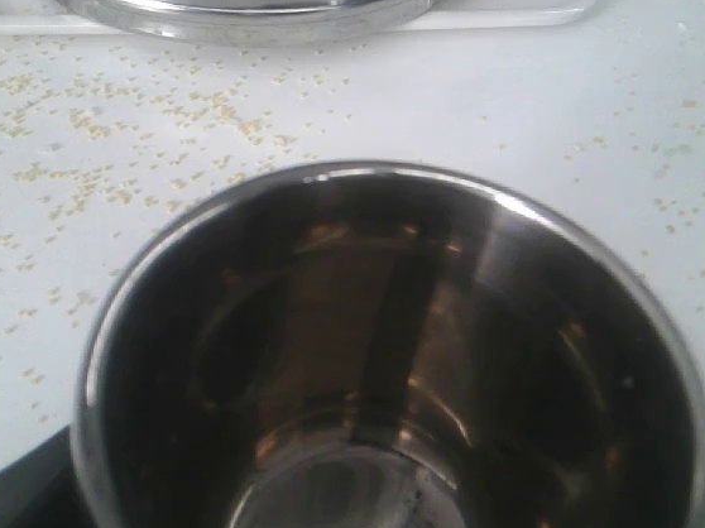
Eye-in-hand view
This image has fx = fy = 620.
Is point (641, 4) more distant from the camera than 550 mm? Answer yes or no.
no
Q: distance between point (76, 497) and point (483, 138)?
about 168 mm
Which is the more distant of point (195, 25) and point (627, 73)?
point (627, 73)
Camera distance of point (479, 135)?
about 207 mm
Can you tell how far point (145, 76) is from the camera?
about 215 mm
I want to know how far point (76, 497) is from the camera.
about 74 mm
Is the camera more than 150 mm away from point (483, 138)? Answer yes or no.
yes
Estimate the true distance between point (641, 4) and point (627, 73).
about 50 mm
